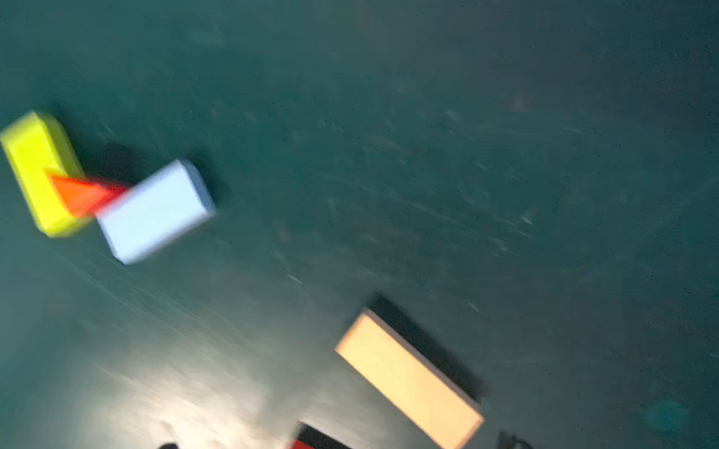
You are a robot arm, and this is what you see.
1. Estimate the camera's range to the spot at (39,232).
0.267 m
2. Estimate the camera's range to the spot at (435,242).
0.239 m
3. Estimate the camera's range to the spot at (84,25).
0.268 m
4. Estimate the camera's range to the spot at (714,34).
0.225 m
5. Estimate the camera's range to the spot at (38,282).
0.266 m
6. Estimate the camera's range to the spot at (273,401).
0.247 m
